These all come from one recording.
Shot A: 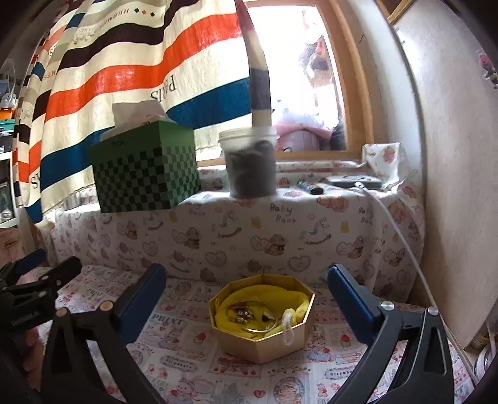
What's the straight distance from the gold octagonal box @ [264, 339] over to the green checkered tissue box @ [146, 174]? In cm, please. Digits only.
26.0

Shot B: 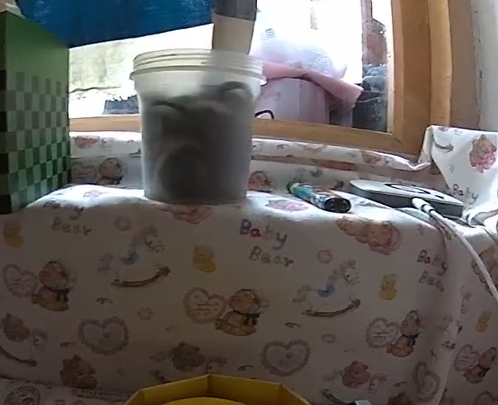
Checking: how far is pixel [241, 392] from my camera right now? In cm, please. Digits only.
23.6

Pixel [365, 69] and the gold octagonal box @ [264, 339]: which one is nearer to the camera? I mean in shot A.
gold octagonal box @ [264, 339]

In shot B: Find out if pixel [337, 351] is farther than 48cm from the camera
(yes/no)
no

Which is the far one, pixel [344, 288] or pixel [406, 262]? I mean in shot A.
pixel [406, 262]

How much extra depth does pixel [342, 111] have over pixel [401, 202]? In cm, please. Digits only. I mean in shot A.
14.0

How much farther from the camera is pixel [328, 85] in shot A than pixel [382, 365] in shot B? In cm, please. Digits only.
9.0

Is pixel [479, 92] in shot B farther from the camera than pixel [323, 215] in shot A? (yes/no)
yes

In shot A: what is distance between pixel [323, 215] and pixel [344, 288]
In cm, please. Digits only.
18.1

